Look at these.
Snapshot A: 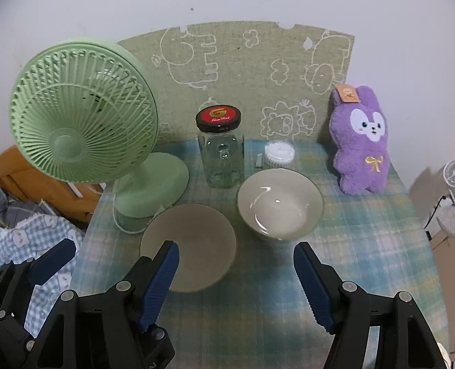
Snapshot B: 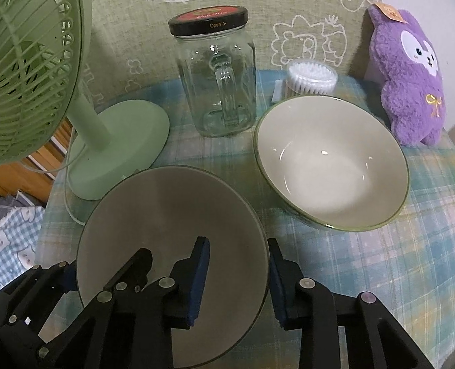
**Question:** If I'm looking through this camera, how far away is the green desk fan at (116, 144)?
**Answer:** 23.0 cm from the camera.

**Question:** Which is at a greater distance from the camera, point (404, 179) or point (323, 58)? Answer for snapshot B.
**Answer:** Looks like point (323, 58).

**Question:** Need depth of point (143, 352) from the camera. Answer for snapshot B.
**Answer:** Maybe 4.1 cm.

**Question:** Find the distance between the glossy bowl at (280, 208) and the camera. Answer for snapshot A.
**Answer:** Roughly 32.4 cm.

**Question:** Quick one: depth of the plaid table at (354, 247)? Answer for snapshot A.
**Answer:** Roughly 28.8 cm.

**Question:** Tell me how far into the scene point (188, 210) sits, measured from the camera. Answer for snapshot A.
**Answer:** 28.6 cm from the camera.

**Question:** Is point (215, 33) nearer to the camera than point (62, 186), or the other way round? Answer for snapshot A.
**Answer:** Pretty sure it's point (215, 33).

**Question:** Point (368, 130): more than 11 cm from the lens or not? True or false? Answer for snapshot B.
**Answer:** true

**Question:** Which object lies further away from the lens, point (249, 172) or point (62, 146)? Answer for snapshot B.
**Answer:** Farther: point (62, 146)

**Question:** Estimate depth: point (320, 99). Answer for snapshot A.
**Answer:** The depth is 38.4 cm.

